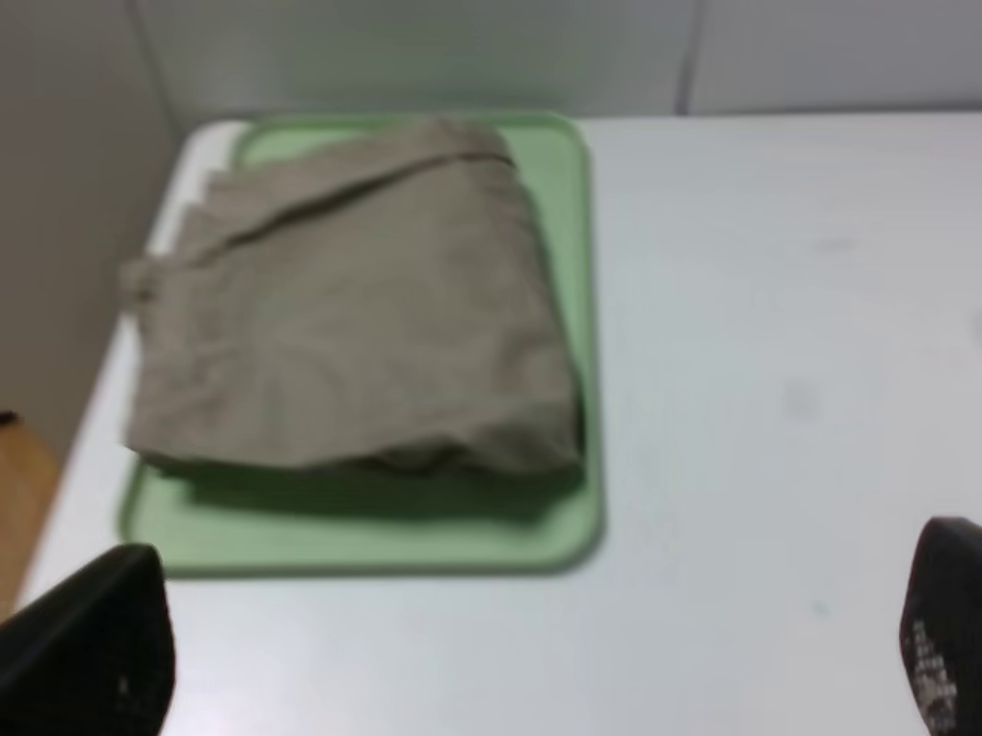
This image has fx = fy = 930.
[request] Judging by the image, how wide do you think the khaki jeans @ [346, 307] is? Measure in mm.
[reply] 258 millimetres
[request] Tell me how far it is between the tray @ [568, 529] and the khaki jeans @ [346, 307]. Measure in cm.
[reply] 18.7 centimetres
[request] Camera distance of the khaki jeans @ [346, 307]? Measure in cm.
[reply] 56.0 centimetres
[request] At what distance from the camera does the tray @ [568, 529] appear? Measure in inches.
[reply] 19.8 inches
